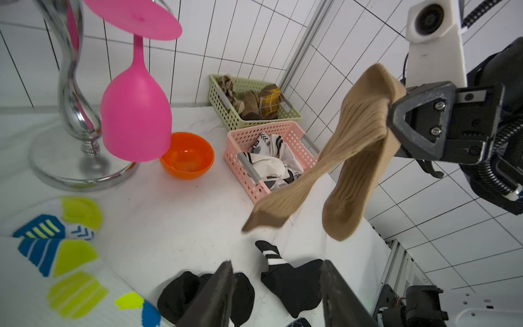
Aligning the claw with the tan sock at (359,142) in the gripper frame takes 6.5 cm to the right and 4.1 cm up.
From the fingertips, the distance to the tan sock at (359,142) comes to 10.1 cm.
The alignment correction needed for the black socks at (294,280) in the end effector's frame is 4.8 cm to the right and 27.0 cm down.
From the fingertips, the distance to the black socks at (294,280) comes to 32.0 cm.
